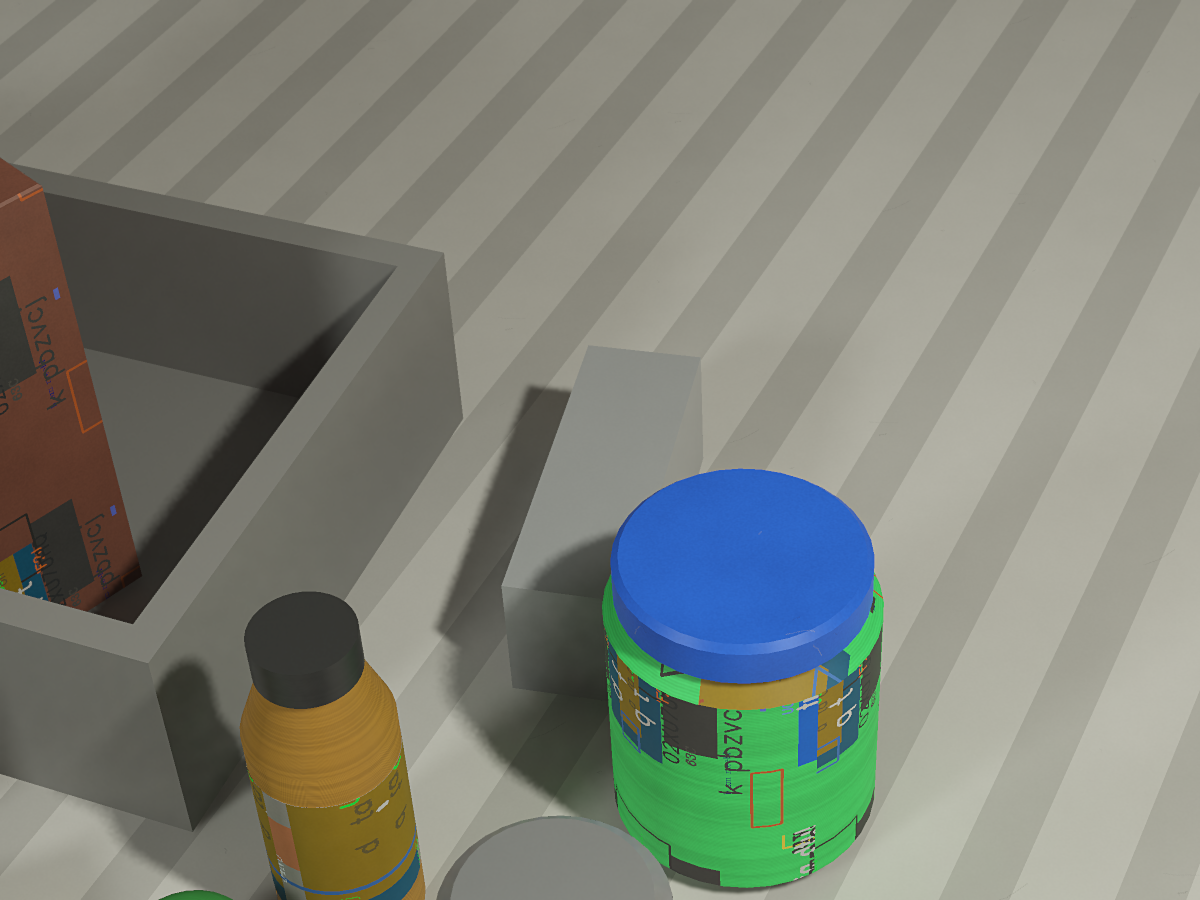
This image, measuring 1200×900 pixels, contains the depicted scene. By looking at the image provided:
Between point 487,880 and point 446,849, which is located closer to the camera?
point 487,880

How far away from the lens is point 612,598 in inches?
25.01

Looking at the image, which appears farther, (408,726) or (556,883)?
(408,726)

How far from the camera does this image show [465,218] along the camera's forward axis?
917mm

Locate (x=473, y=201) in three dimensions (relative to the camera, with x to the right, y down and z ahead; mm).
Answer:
(-51, -101, 926)

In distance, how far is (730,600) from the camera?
0.609 m

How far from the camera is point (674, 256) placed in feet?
2.927

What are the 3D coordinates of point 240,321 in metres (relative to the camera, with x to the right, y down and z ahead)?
(-0.129, -0.046, 0.819)

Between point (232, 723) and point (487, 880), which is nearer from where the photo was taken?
point (487, 880)

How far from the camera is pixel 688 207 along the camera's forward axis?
3.004ft

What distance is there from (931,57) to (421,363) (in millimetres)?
325

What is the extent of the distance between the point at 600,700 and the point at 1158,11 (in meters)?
0.465

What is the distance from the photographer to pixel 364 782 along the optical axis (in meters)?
0.609

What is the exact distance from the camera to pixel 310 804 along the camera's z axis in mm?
609

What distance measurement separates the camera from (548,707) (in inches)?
28.38

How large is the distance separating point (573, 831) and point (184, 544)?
11.94 inches

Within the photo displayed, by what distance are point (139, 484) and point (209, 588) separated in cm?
14.9
